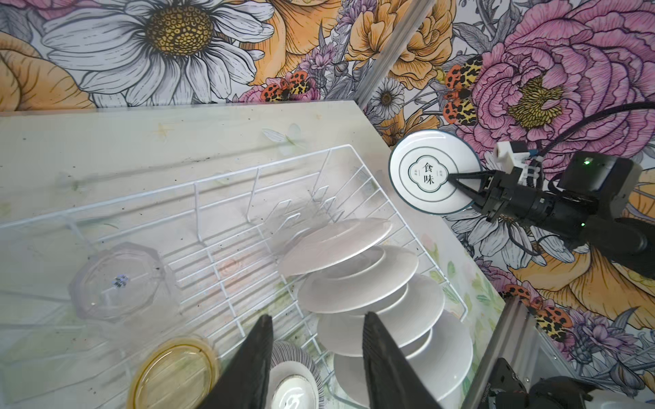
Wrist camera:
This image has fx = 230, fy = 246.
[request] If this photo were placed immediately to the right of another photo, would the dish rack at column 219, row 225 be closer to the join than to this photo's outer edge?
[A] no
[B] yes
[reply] B
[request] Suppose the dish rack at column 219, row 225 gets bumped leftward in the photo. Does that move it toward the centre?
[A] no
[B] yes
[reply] A
